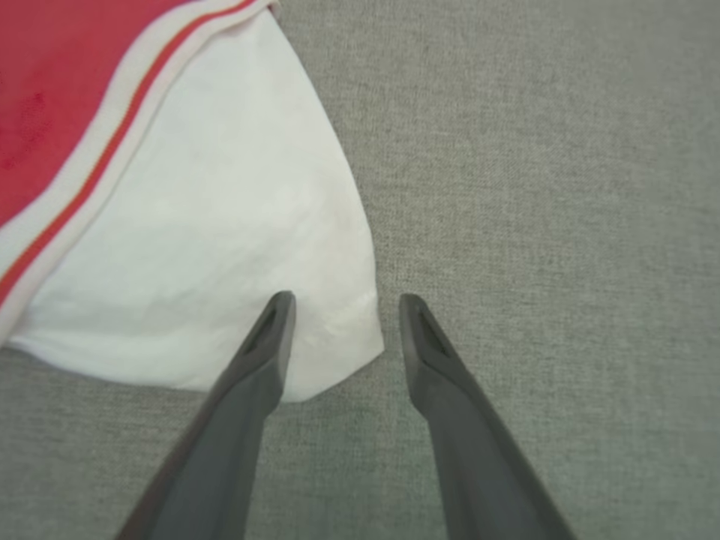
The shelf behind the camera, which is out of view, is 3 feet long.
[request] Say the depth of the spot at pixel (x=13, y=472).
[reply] That's 93 mm.
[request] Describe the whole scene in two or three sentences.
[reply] A red and white piece of cloth, which looks like a garment, lies on a plain grey woven surface. Its red part has a white edge with a red stripe, and a white part spreads out beside it. Two dark grey gripper fingers reach in from the bottom, open near the corner of the white part.
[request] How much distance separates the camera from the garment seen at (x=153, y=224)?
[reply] 115 mm from the camera.
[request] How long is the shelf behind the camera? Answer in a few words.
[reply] 3 feet
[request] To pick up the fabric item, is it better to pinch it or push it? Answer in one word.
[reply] Pinch
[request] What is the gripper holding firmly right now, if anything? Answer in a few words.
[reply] Nothing, its fingers are open
